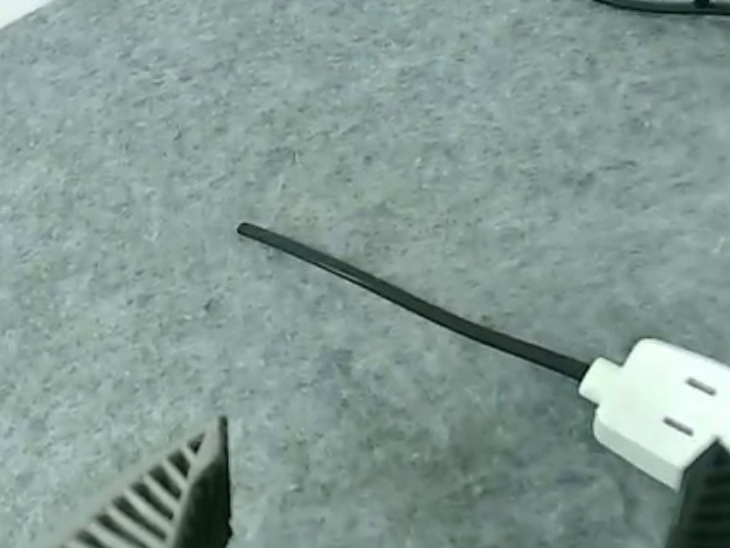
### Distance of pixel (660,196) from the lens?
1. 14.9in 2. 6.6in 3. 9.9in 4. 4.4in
3

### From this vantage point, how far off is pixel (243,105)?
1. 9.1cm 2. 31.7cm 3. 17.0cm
2

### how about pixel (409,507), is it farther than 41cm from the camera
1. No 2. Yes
1

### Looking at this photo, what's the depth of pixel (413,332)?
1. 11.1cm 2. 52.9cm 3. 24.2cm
3

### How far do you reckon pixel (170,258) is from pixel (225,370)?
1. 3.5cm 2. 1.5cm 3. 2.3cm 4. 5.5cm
4

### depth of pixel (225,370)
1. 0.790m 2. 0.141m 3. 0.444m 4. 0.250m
4

